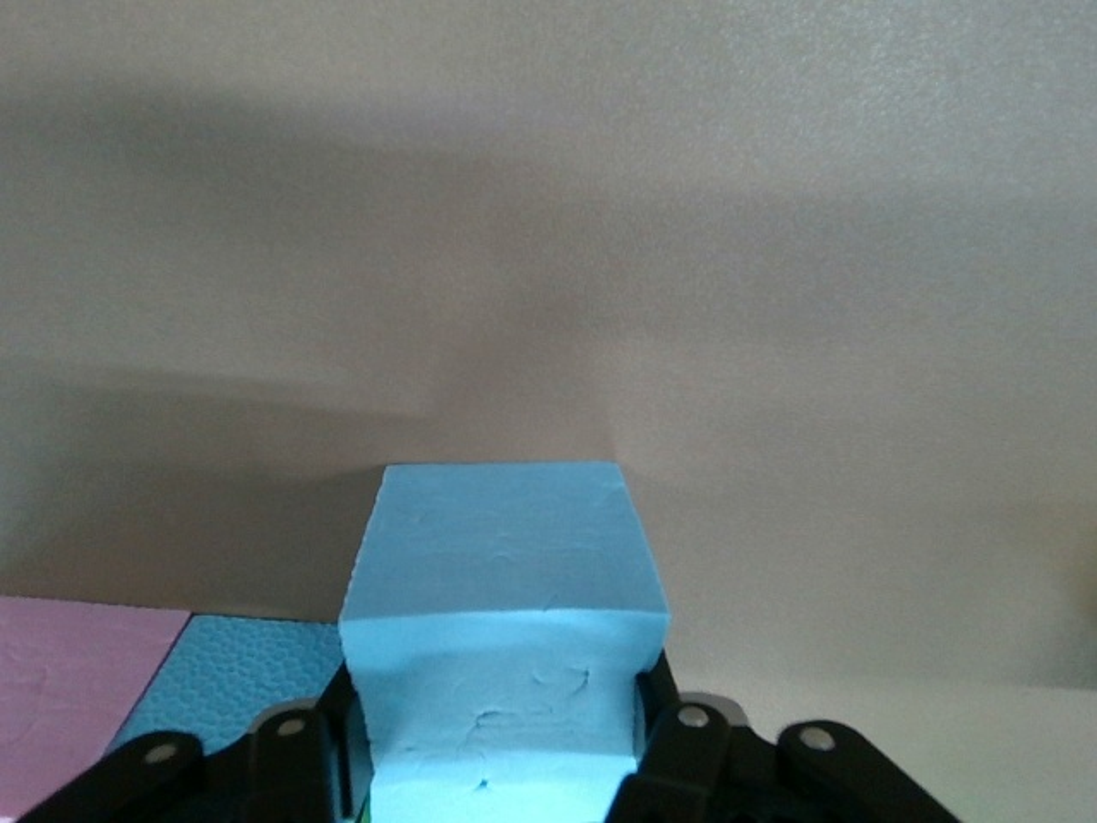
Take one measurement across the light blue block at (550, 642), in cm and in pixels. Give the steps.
Real size ≈ 6.0 cm
Opposite edges: (343, 642), (664, 642)
Size in pixels = 664 - 343 = 321 px
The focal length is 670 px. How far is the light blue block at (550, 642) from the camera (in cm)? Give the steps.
Distance = focal length · real size / size in pixels = 670 · 6.0 / 321 = 12.5 cm
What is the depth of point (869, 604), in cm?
19.6
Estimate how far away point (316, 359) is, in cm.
15.9
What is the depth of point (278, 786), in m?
0.092
